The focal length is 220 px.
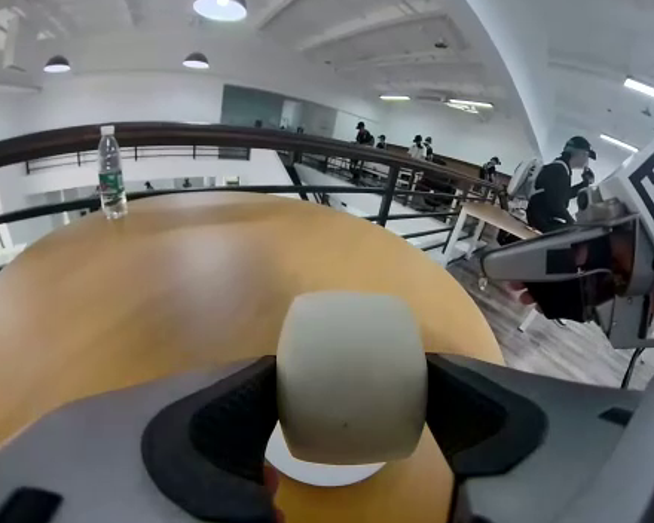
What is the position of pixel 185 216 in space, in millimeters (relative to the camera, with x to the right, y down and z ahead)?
(-376, -114, 536)

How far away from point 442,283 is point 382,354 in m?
0.42

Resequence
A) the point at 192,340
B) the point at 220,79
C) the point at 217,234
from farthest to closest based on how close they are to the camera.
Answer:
the point at 220,79
the point at 217,234
the point at 192,340

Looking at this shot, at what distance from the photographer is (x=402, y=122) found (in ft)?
18.66

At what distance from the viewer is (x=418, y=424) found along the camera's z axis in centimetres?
9.3

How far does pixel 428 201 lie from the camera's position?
12.795 ft

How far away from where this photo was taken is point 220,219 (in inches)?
21.86

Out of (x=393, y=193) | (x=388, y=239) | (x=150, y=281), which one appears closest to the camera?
(x=150, y=281)

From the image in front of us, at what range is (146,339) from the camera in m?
0.23

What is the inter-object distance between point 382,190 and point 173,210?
1.09 metres

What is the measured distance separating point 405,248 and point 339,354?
0.53 metres

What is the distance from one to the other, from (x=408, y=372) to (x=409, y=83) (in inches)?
283.09

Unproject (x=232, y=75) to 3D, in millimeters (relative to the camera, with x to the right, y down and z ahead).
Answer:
(-2629, -4898, 4627)

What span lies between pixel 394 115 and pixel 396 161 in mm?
6105

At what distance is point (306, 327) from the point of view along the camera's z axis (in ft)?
0.33

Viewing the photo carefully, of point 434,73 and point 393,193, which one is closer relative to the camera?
point 393,193

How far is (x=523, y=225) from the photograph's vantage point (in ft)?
4.97

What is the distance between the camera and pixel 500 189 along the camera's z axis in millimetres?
2416

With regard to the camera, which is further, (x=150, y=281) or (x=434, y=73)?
(x=434, y=73)

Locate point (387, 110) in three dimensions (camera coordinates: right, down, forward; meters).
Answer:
(1.767, -4.566, 5.739)

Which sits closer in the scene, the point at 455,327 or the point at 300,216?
the point at 455,327

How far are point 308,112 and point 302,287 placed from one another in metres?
7.44

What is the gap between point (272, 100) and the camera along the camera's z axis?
5.76m
